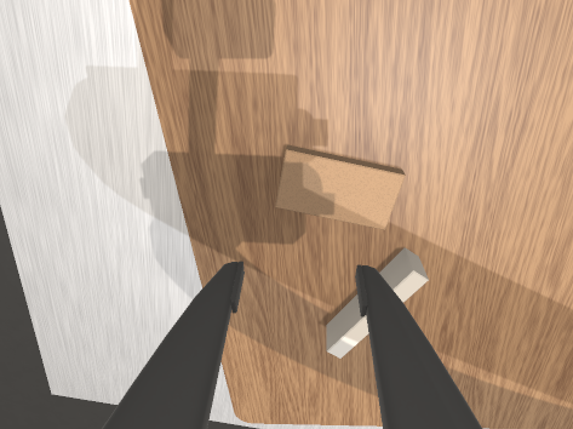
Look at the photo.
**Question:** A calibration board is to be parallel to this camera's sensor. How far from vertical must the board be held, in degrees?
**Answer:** approximately 61°

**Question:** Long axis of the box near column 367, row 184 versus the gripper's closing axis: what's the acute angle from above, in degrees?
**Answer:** approximately 10°

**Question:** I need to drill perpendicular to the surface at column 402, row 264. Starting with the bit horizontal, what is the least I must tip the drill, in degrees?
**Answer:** approximately 0°

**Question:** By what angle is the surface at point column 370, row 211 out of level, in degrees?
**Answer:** approximately 0°

